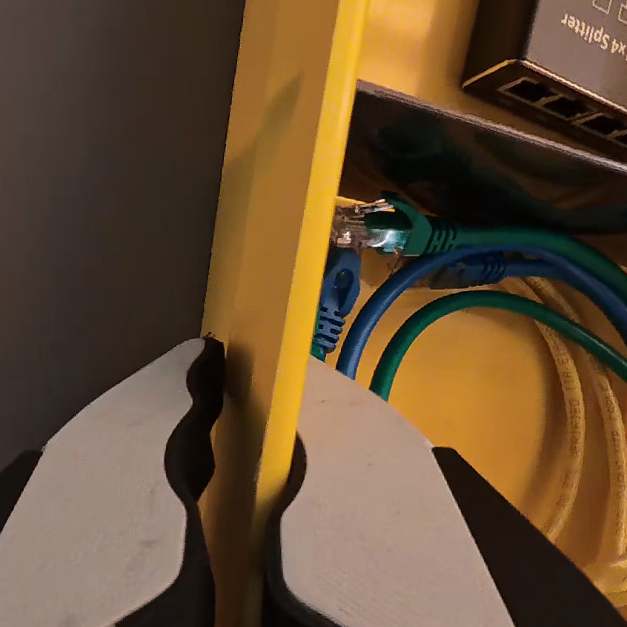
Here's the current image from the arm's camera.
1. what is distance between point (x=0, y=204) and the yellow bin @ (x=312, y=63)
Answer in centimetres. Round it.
It's about 10 centimetres.
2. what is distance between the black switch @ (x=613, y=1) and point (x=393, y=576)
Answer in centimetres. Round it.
It's about 19 centimetres.
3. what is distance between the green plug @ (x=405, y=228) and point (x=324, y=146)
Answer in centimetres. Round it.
It's about 8 centimetres.
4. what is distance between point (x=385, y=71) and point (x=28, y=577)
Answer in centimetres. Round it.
It's about 18 centimetres.
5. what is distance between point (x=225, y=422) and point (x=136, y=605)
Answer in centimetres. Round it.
It's about 6 centimetres.
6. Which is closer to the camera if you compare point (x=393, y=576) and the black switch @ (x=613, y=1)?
Point (x=393, y=576) is closer to the camera.
